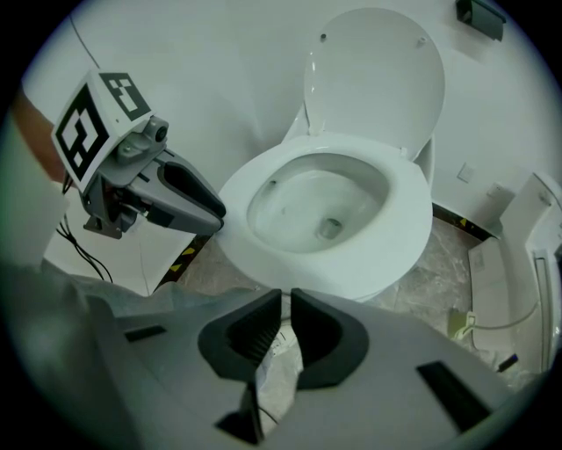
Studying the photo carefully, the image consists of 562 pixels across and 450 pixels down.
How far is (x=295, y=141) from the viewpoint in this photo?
33.9cm

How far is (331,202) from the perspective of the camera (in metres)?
0.444

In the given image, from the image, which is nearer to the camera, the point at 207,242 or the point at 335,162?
the point at 335,162

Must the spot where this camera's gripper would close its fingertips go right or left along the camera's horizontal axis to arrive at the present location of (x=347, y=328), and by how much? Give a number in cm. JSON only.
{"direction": "right", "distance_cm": 3.5}

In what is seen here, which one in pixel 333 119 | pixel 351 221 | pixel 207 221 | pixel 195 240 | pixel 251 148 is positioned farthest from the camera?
pixel 251 148

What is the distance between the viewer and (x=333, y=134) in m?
0.333

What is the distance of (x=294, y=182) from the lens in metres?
0.384

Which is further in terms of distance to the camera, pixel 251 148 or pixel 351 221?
pixel 251 148

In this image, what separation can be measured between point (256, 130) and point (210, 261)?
90.1 cm

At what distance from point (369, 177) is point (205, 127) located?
0.768 meters

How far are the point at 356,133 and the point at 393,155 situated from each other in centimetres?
12.4

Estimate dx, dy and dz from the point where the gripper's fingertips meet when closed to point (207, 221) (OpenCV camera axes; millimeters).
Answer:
(-66, -56, 9)

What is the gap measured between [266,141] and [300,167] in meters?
0.682

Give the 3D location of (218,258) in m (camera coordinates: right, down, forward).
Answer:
(-0.351, 0.186, 0.647)

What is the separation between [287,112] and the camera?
2.079ft

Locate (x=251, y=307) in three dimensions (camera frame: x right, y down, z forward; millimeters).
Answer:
(-20, 51, 72)

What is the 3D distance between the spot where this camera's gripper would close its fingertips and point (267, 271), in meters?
0.033

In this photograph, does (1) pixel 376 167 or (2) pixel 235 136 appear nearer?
(1) pixel 376 167

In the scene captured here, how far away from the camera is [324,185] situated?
41.4 cm

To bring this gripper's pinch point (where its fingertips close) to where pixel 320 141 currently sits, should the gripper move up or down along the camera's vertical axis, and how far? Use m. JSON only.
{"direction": "up", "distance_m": 0.273}

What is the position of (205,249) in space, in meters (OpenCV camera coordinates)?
(-0.456, 0.146, 0.687)

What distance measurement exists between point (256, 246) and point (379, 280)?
14.5 cm

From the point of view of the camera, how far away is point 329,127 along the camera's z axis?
13.33 inches

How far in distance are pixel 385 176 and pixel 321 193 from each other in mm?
225

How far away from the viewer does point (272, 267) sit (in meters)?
0.139

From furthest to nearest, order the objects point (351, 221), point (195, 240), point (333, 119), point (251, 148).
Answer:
point (251, 148) → point (195, 240) → point (351, 221) → point (333, 119)

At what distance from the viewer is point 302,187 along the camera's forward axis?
402 mm
